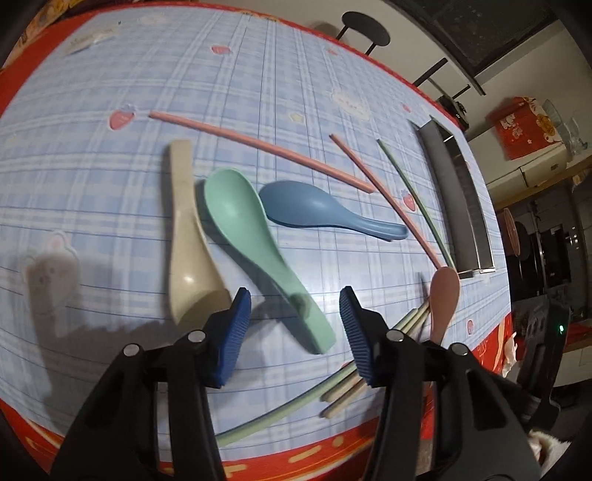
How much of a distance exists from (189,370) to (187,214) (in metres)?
0.095

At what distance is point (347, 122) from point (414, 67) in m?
1.371

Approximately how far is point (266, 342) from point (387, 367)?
98 mm

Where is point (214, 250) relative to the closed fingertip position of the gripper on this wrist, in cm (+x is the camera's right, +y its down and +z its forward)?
(-5.4, -2.6, 1.4)

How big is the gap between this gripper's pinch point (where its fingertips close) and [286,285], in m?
0.012

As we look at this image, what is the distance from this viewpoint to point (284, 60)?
246 mm

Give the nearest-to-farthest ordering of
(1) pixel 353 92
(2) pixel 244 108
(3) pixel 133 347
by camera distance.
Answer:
(3) pixel 133 347, (2) pixel 244 108, (1) pixel 353 92

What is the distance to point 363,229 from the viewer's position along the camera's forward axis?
202mm

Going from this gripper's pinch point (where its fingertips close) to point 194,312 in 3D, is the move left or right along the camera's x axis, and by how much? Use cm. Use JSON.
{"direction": "left", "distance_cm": 5.7}

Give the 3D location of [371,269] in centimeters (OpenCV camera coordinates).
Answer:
(6.9, 3.0, 19.8)

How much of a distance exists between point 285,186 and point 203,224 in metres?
0.067

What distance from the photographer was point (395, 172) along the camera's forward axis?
26.4 centimetres

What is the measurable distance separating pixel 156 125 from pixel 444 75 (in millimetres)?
1720

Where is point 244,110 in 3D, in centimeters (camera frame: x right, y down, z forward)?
(-4.9, -12.0, 18.9)

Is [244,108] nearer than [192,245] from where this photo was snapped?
No

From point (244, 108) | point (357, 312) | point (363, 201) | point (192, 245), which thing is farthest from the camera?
point (363, 201)

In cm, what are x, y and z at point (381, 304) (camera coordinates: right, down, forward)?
(7.8, 6.2, 19.3)

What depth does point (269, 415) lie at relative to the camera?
4.89 inches

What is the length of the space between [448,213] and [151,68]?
0.444 m

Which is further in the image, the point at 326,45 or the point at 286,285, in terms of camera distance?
the point at 326,45

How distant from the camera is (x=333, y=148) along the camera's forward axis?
0.223 metres

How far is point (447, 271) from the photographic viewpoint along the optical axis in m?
0.207

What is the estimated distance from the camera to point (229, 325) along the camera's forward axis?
0.083 metres

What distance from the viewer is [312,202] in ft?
0.559

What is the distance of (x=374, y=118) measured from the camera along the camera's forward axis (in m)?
0.286

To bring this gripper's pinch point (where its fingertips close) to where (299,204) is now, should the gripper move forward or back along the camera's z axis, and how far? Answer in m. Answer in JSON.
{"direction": "forward", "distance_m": 0.037}

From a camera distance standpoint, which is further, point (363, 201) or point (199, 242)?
point (363, 201)
